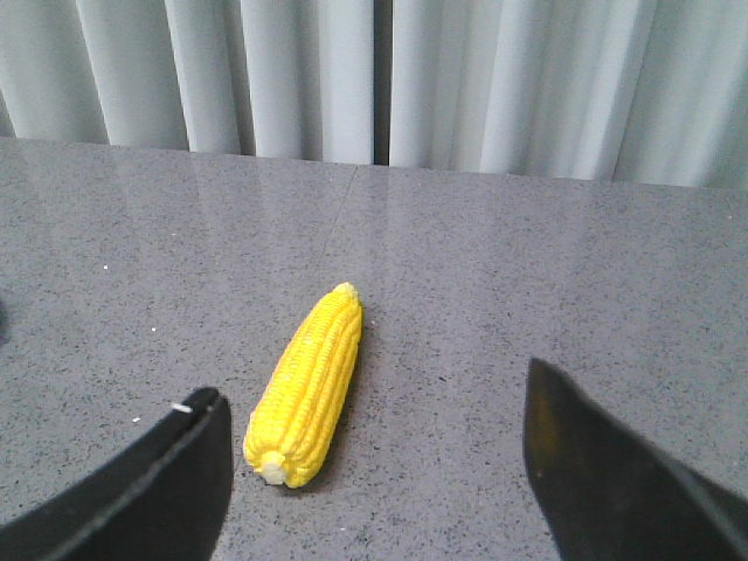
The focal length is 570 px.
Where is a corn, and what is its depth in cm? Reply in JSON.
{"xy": [306, 387], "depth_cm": 35.1}
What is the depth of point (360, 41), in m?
0.65
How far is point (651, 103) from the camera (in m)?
0.67
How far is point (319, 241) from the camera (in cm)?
57.7
